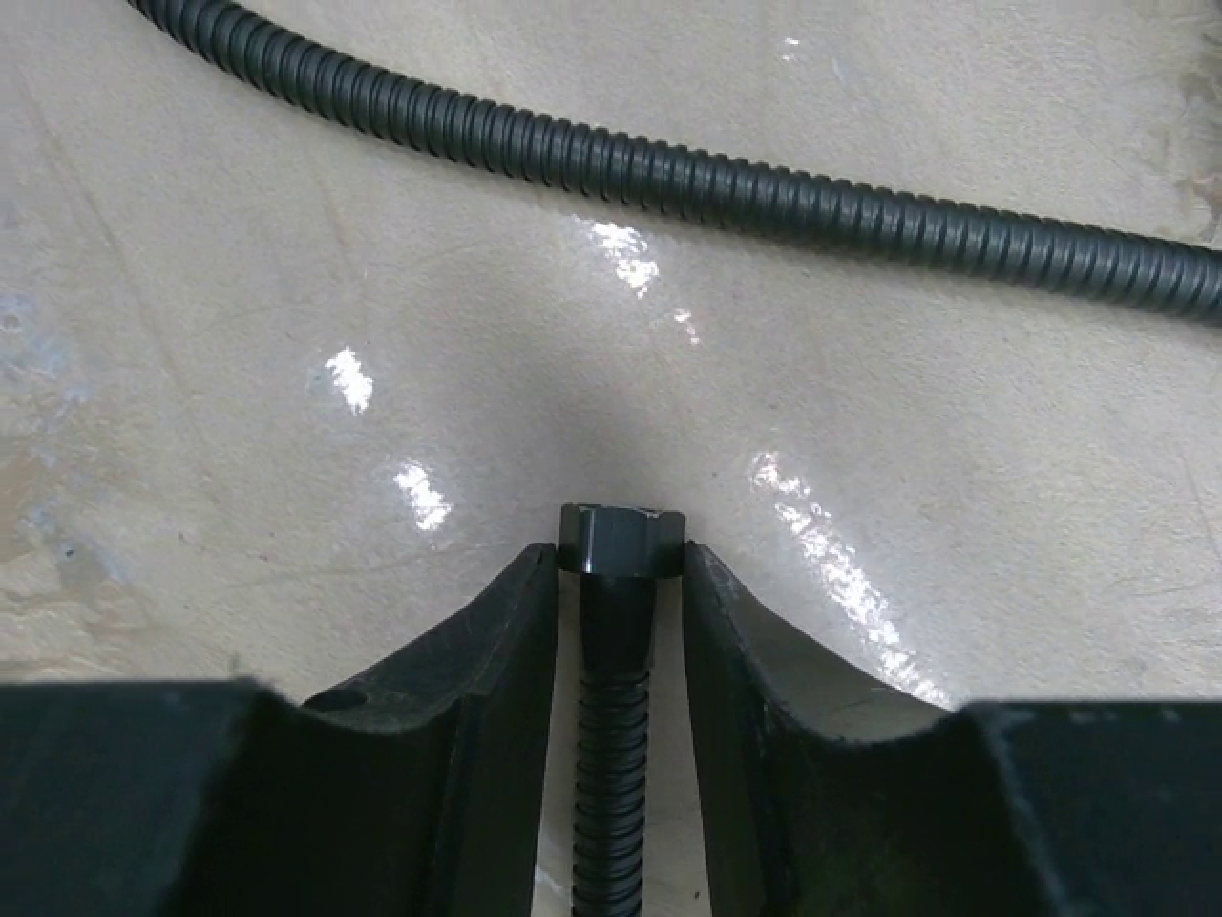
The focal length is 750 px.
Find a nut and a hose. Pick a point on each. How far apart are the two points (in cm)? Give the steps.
Nut: pixel (621, 539), depth ≈ 14.0 cm
Hose: pixel (615, 765), depth ≈ 14.2 cm
Gap in the image plane ≈ 4.3 cm
Depth gap = 14.2 - 14.0 = 0.2 cm
Distance = √(gap in the image plane² + depth gap²) = √(4.3² + 0.2²) = 4.3 cm
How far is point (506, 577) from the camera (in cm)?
12.2
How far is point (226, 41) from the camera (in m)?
0.155
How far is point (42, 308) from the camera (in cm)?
16.5
